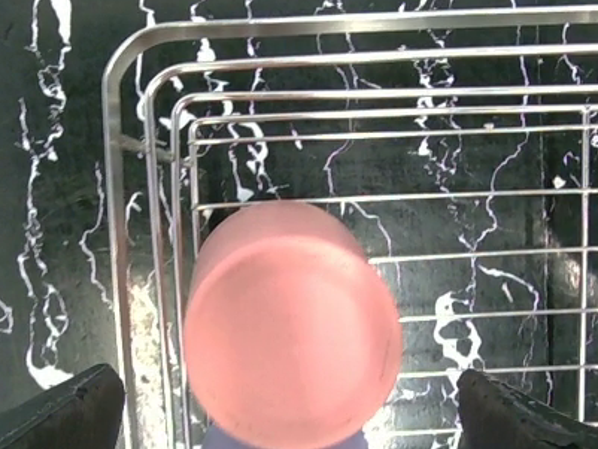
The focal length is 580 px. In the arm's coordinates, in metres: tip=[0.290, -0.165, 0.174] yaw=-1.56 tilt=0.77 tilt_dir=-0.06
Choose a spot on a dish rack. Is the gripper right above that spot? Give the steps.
Dish rack: at (548, 173)
Where the gripper would land: (291, 373)
Error right in the picture ≈ 0.146 m
Error up in the picture ≈ 0.076 m
Picture right, in the arm's axes = (cos(yaw), sin(yaw)) = (cos(-1.56), sin(-1.56)) = (0.011, -1.000)
Picture up, in the arm's axes = (-sin(yaw), cos(yaw)) = (1.000, 0.011)
Move = error right × picture right + error up × picture up = 0.146 × (0.011, -1.000) + 0.076 × (1.000, 0.011) = (0.078, -0.145) m
Goal = tip + move = (0.290, -0.165) + (0.078, -0.145) = (0.368, -0.310) m
Length of the move = √(0.078² + (-0.145)²) = 0.165 m
Lined up (within 0.02 m)? 0.165 ≥ 0.02, so no
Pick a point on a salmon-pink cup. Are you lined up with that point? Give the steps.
Salmon-pink cup: at (293, 328)
Where the gripper would land: (291, 373)
Error right in the picture ≈ 0.000 m
Error up in the picture ≈ 0.013 m
Picture right, in the arm's axes = (cos(yaw), sin(yaw)) = (cos(-1.56), sin(-1.56)) = (0.011, -1.000)
Picture up, in the arm's axes = (-sin(yaw), cos(yaw)) = (1.000, 0.011)
Move = error right × picture right + error up × picture up = 0.000 × (0.011, -1.000) + 0.013 × (1.000, 0.011) = (0.013, 0.000) m
Goal = tip + move = (0.290, -0.165) + (0.013, 0.000) = (0.303, -0.165) m
Length of the move = √(0.013² + 0.000²) = 0.013 m
Lined up (within 0.02 m)? 0.013 < 0.02, so yes
